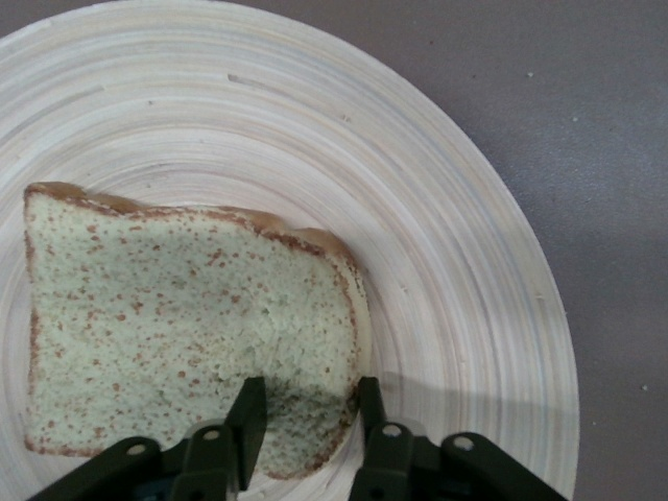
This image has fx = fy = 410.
### What's the depth of the spot at (127,93) in this frame?
(A) 15 cm (B) 7 cm (C) 4 cm
A

### What depth would a depth sensor at the camera report for the spot at (541,86)?
(A) 10 cm (B) 16 cm (C) 26 cm
B

### Depth comparison between the spot at (291,31) and the spot at (75,407): which is farther?
(A) the spot at (291,31) (B) the spot at (75,407)
B

### What's the camera depth reading for the spot at (439,327)?
(A) 32 cm (B) 70 cm (C) 15 cm
C

